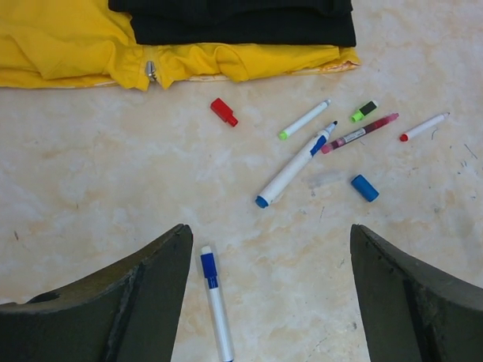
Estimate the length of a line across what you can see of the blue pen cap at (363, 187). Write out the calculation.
Actual size ~ 3.2 cm
Edge pixels: (354, 178), (375, 198)
Apparent size = sqrt((375 - 354)**2 + (198 - 178)**2) = 29 px
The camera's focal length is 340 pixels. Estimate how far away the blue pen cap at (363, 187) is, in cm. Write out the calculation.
Distance = focal length * actual size / apparent size = 340 * 3.2 / 29 = 37.5 cm
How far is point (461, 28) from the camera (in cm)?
49.7
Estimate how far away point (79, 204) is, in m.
0.326
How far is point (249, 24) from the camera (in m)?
0.379
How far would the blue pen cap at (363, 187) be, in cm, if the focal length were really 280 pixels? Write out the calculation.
Distance = focal length * actual size / apparent size = 280 * 3.2 / 29 = 30.9 cm
